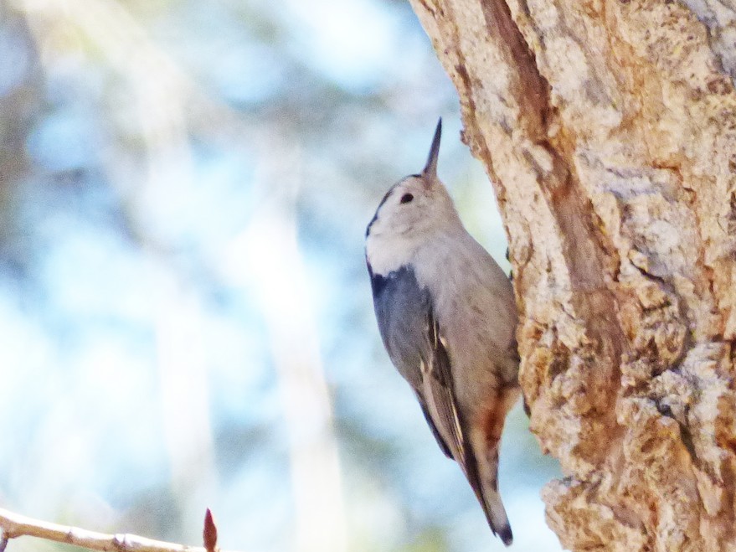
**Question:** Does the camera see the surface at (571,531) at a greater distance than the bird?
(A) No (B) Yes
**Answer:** (A) No

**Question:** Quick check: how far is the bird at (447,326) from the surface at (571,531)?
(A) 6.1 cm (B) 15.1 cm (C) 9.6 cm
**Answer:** (B) 15.1 cm

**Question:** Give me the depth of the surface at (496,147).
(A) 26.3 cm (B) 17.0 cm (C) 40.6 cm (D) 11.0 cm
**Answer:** (C) 40.6 cm

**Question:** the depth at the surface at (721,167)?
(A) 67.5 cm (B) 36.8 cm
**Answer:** (B) 36.8 cm

